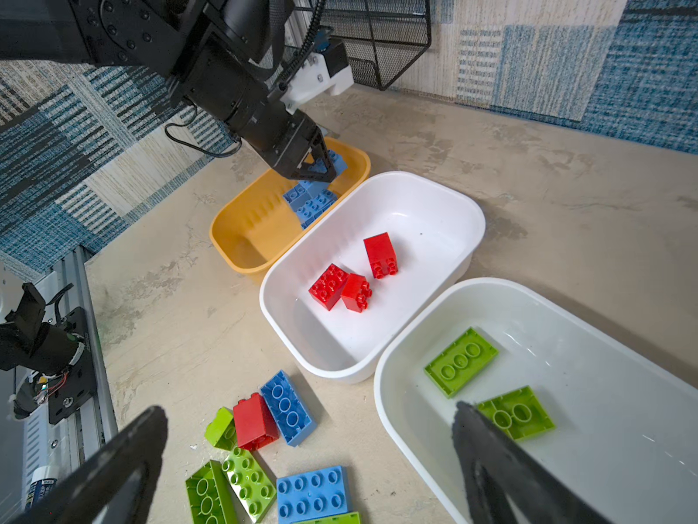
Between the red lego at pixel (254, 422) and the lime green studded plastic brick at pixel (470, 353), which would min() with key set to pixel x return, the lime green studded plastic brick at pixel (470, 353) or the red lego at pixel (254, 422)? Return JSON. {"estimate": "the red lego"}
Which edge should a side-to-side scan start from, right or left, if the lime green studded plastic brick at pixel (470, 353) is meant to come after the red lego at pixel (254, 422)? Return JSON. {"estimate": "left"}
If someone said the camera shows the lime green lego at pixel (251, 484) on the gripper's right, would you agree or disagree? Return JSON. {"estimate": "disagree"}
